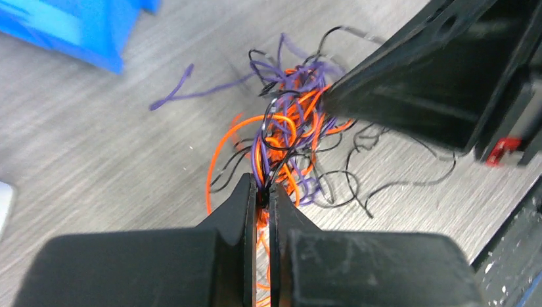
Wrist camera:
> Give me the depth of the spot at (510, 238). No need to be exact.
about 29cm
> Give me the depth of the spot at (336, 286). No need to be exact.
about 3cm
> Give me the depth of the spot at (286, 143). No need to be exact.
about 16cm
